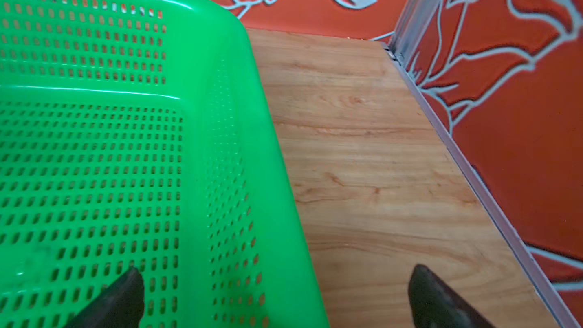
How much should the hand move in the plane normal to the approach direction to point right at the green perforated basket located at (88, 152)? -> 15.8 centimetres left / 3.3 centimetres down
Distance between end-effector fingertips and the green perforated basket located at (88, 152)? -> about 20.7 centimetres
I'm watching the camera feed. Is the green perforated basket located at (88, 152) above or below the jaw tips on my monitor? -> above
